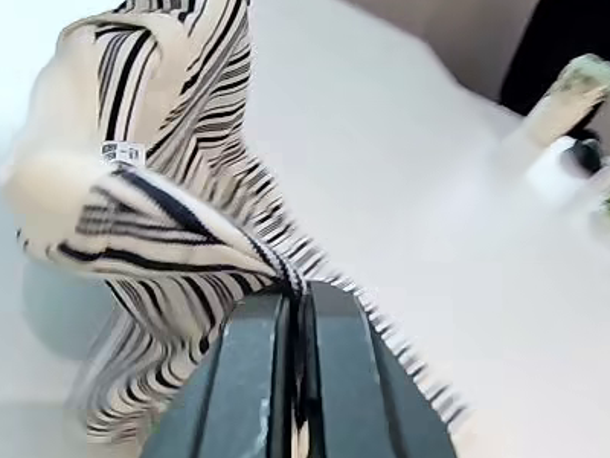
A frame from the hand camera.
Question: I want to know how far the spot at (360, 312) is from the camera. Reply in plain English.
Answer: The camera sees the spot at (360, 312) at a depth of 77 millimeters.

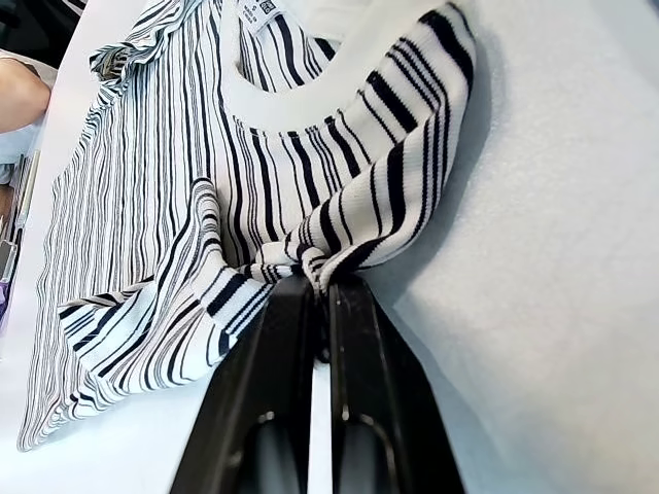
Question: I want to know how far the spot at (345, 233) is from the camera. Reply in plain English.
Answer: The camera sees the spot at (345, 233) at a depth of 91 millimeters.

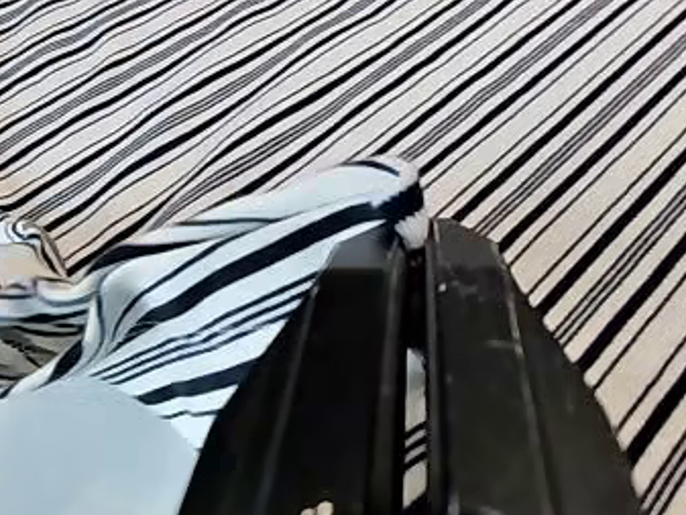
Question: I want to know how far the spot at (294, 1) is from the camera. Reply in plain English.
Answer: The camera sees the spot at (294, 1) at a depth of 251 millimeters.

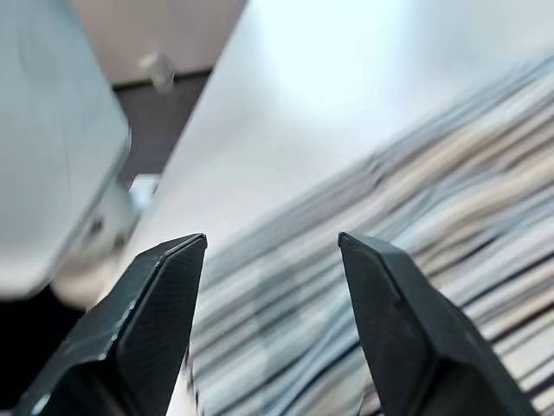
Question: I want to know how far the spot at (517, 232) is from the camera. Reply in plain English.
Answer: The camera sees the spot at (517, 232) at a depth of 127 millimeters.

